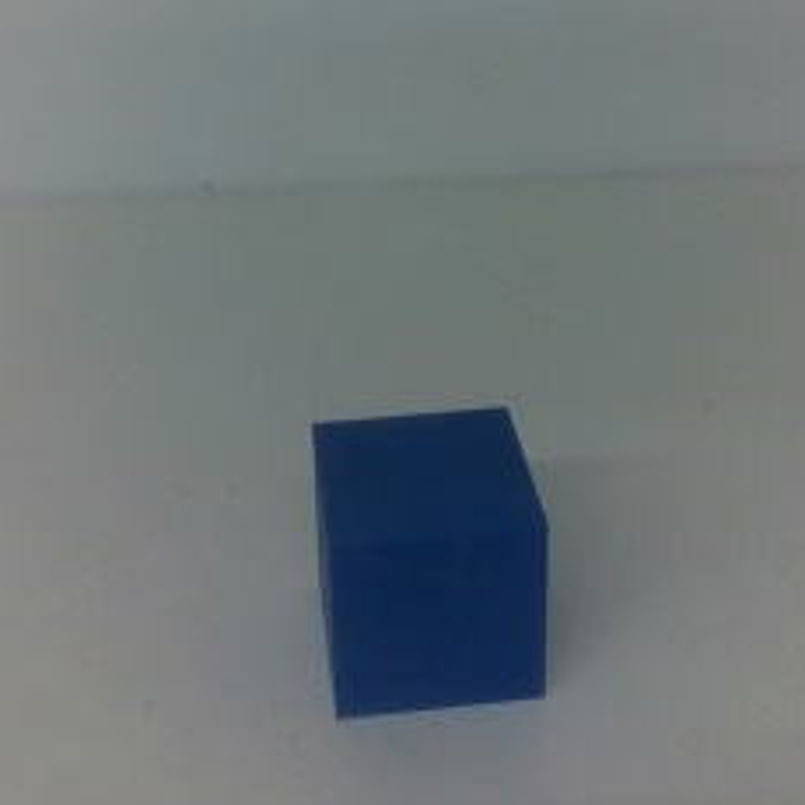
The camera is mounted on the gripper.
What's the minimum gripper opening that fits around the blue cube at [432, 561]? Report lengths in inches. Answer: 2.0 inches
